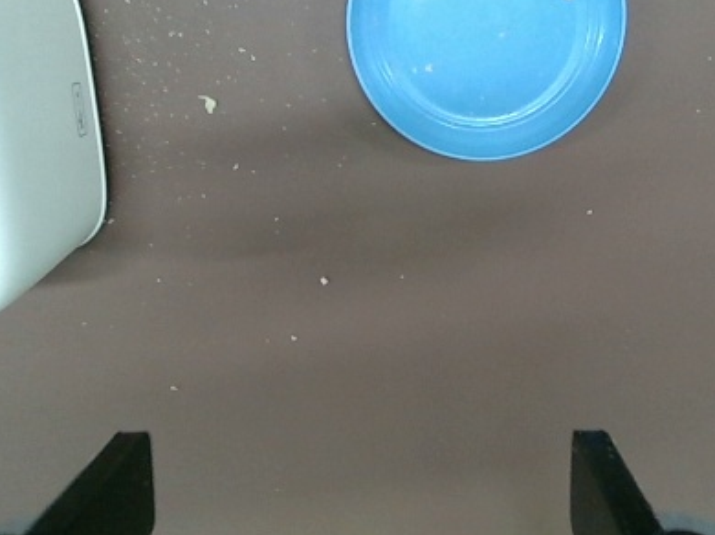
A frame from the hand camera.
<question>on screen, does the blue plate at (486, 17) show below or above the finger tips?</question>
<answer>above</answer>
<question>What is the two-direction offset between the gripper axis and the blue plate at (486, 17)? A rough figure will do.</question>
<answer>right by 7 cm, up by 15 cm</answer>
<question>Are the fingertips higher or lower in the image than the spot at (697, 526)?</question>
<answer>higher</answer>
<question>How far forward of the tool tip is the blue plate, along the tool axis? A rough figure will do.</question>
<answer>37 cm</answer>
